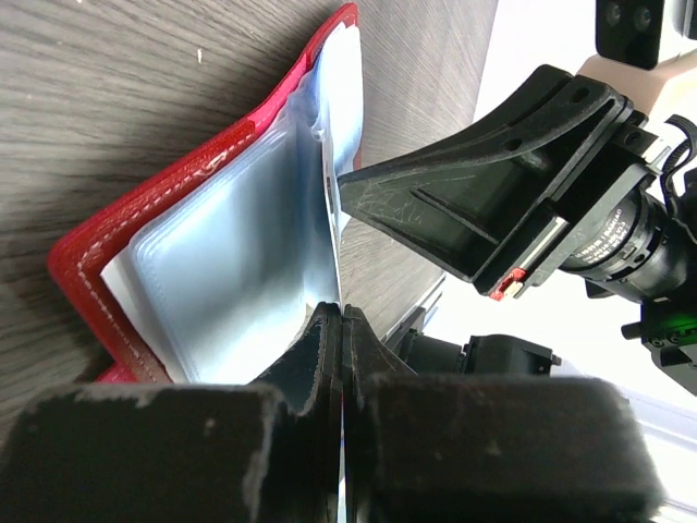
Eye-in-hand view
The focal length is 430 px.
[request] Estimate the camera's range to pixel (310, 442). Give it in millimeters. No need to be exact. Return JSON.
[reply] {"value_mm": 48}
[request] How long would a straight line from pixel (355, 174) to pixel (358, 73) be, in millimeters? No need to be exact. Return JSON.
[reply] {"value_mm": 45}
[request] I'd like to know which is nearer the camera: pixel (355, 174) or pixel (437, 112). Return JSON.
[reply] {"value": "pixel (355, 174)"}
